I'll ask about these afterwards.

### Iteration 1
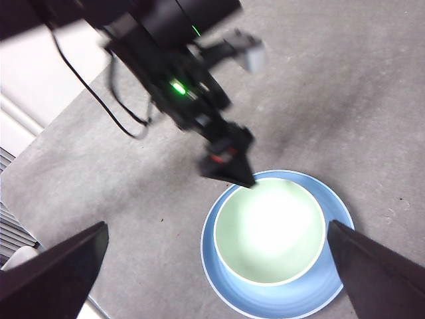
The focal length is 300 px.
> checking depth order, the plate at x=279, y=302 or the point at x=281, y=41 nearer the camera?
the plate at x=279, y=302
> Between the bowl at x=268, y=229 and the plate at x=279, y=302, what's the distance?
~91 mm
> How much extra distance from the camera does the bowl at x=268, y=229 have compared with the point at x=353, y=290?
~309 mm

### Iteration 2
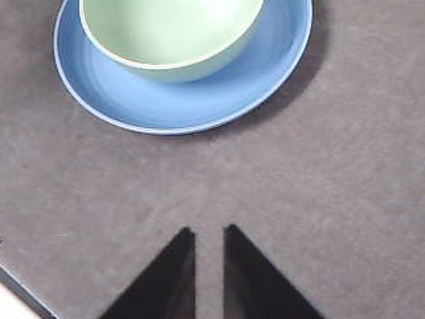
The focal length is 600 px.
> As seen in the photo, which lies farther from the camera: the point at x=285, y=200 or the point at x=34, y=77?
the point at x=34, y=77
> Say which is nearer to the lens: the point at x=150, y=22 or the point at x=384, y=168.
the point at x=384, y=168

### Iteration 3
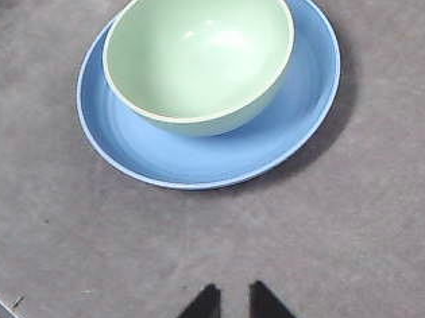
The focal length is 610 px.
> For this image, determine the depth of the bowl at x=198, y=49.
~475 mm
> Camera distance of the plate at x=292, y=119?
~436 mm
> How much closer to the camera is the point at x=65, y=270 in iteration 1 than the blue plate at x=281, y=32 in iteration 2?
347 mm
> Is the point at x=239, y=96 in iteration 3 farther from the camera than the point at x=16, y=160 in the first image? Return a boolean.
false

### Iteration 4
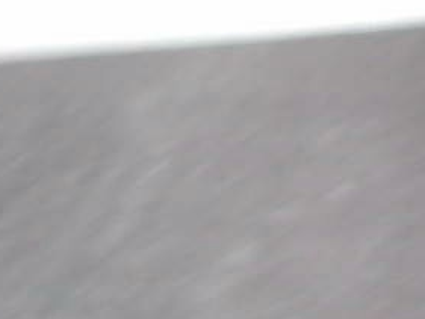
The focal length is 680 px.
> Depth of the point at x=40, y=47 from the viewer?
~795 mm
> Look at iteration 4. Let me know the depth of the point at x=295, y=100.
~618 mm
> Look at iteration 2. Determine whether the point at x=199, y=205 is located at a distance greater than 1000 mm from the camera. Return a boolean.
false
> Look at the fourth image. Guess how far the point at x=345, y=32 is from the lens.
~717 mm
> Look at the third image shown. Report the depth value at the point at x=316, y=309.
~372 mm
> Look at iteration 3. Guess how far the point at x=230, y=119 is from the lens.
~391 mm
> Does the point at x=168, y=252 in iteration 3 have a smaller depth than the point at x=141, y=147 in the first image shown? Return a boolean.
true
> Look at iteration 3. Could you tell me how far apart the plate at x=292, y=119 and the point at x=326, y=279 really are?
~120 mm
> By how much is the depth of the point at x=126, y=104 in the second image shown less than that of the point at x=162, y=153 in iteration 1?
142 mm
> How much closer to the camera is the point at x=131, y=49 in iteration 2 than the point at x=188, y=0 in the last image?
290 mm
